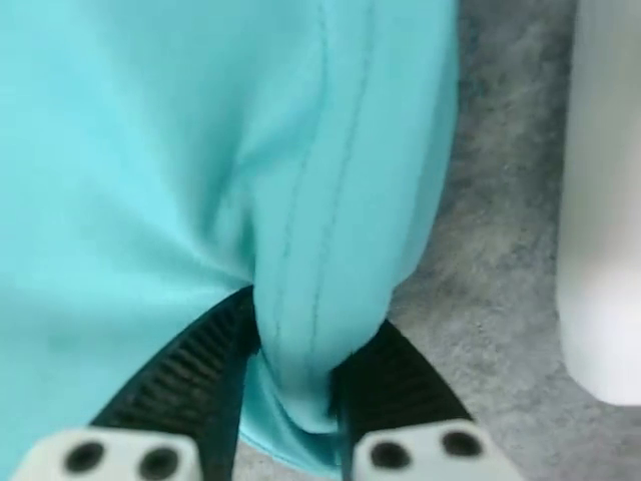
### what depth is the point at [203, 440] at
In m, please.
0.079

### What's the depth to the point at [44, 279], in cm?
12.9

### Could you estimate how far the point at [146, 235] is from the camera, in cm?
11.9

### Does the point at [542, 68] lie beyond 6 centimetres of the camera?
Yes

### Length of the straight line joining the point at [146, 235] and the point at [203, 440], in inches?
2.3

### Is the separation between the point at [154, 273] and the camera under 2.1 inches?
No

